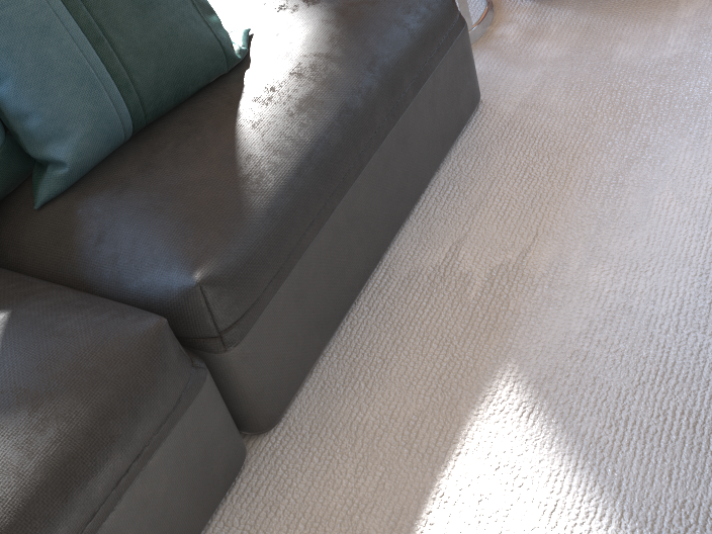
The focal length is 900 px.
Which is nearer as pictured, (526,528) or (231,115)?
(526,528)

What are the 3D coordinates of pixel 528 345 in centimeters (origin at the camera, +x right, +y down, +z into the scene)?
(30, 13, 154)

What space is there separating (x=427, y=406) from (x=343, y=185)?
41 cm

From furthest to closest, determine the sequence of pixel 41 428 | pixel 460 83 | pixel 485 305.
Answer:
pixel 460 83 → pixel 485 305 → pixel 41 428

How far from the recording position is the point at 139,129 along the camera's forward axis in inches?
59.4

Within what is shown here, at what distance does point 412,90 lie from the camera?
1.76 metres

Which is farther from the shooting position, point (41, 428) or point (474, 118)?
point (474, 118)

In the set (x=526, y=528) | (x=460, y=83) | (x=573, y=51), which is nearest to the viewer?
(x=526, y=528)

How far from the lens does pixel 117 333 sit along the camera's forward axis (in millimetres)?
1243

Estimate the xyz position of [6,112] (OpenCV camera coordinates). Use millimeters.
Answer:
(-551, -243, 1418)

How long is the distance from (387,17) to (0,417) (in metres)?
1.05

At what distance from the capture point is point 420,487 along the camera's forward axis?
1.39m

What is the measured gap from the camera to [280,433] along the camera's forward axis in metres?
1.51

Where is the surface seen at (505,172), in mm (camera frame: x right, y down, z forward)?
(319, -202, 1902)

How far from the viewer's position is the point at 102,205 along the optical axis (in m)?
1.41

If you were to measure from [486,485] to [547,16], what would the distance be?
4.70ft

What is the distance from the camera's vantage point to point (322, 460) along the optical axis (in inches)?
57.3

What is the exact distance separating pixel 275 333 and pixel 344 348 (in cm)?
20

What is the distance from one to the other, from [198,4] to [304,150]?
0.34 metres

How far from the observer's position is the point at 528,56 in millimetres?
2223

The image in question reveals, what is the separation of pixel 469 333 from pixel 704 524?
497mm

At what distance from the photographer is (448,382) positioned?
59.7 inches
